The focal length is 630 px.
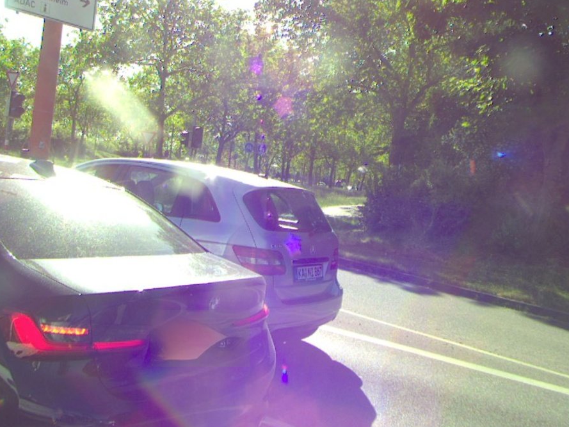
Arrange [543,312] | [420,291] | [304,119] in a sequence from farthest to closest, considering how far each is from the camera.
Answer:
1. [304,119]
2. [420,291]
3. [543,312]

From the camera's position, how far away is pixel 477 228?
15.8 m

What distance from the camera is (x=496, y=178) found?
1603cm

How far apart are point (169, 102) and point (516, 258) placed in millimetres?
23386

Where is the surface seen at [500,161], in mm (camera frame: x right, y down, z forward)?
(5923, -1405, 17522)

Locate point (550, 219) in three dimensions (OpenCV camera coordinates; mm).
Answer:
(5763, 117, 13961)

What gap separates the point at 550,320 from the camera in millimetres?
10520

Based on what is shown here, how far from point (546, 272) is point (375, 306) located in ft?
18.1

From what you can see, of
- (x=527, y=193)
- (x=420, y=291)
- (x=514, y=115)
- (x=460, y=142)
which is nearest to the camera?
(x=420, y=291)

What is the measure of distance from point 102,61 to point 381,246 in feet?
83.1

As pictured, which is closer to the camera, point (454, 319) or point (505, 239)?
point (454, 319)

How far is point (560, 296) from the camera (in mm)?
11634

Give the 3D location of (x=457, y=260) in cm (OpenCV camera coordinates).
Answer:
(393, 101, 1451)

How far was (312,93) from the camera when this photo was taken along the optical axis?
105 feet

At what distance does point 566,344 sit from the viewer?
8.49 metres

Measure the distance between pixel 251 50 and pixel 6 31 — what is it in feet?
53.3

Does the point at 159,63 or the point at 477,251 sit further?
the point at 159,63

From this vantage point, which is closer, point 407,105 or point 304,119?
point 304,119

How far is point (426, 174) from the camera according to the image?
19935mm

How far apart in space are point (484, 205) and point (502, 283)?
3987 mm

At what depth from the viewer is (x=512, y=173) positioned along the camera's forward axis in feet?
56.5

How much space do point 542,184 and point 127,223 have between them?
14350 millimetres

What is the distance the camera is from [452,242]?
50.8ft
